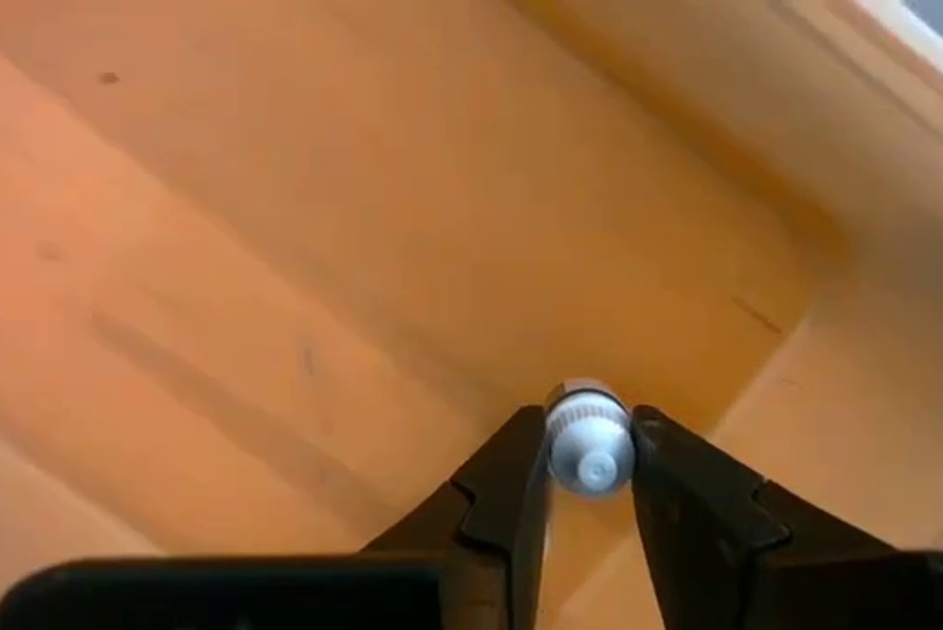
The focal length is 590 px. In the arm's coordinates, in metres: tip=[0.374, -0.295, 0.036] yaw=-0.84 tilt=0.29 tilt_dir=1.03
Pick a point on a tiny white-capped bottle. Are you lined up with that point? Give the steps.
Tiny white-capped bottle: at (586, 438)
Where the gripper would land: (591, 428)
Gap right in the picture ≈ 0.000 m
Gap up in the picture ≈ 0.001 m
Picture right, in the arm's axes = (cos(yaw), sin(yaw)) = (cos(-0.84), sin(-0.84)) = (0.667, -0.745)
Picture up, in the arm's axes = (-sin(yaw), cos(yaw)) = (0.745, 0.667)
Move = gap right × picture right + gap up × picture up = 0.000 × (0.667, -0.745) + 0.001 × (0.745, 0.667) = (0.001, 0.001) m
Target = tip + move = (0.374, -0.295) + (0.001, 0.001) = (0.375, -0.294) m
Distance to move = √(0.001² + 0.001²) = 0.001 m
Lined up (within 0.02 m)? 0.001 < 0.02, so yes
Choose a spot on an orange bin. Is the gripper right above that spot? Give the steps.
Orange bin: at (311, 273)
Where the gripper would land: (591, 428)
Gap right in the picture ≈ -0.070 m
Gap up in the picture ≈ 0.029 m
Picture right, in the arm's axes = (cos(yaw), sin(yaw)) = (cos(-0.84), sin(-0.84)) = (0.667, -0.745)
Picture up, in the arm's axes = (-sin(yaw), cos(yaw)) = (0.745, 0.667)
Move = gap right × picture right + gap up × picture up = -0.070 × (0.667, -0.745) + 0.029 × (0.745, 0.667) = (-0.025, 0.071) m
Target = tip + move = (0.374, -0.295) + (-0.025, 0.071) = (0.349, -0.224) m
Distance to move = √((-0.025)² + 0.071²) = 0.075 m
Lined up (within 0.02 m)? 0.075 ≥ 0.02, so no
